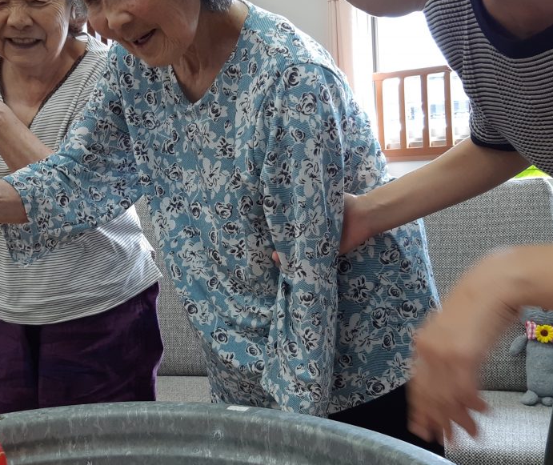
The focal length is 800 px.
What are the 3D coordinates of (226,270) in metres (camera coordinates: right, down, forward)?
(-0.07, 0.05, 1.15)

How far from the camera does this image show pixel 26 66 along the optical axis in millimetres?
1604

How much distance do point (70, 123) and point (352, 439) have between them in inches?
37.5

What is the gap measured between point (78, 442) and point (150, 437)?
96 millimetres

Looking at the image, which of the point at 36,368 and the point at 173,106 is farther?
the point at 36,368

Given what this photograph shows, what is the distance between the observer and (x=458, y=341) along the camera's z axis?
1.92 ft

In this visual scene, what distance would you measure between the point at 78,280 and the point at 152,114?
41 centimetres

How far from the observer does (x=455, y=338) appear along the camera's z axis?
1.92 ft

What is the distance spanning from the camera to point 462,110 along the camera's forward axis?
515 centimetres

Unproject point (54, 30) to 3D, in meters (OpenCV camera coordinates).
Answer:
(-0.44, -0.41, 1.56)

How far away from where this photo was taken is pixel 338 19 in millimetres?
5273

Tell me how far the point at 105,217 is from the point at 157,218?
17 cm

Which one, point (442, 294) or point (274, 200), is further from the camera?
point (442, 294)

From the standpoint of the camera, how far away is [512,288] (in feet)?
1.94

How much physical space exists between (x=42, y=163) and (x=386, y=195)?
0.60m

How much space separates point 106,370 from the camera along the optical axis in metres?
1.52

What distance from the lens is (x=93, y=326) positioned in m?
1.51

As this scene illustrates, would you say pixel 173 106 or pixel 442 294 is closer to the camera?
pixel 173 106

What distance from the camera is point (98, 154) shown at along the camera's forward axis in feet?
4.38

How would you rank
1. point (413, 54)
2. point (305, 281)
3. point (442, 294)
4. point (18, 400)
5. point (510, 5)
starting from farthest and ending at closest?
1. point (413, 54)
2. point (442, 294)
3. point (18, 400)
4. point (305, 281)
5. point (510, 5)

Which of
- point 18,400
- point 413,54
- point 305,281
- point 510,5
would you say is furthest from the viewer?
point 413,54

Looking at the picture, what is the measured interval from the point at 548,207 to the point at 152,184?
134 centimetres

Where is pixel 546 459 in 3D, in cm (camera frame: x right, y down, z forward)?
(38, 32, 116)
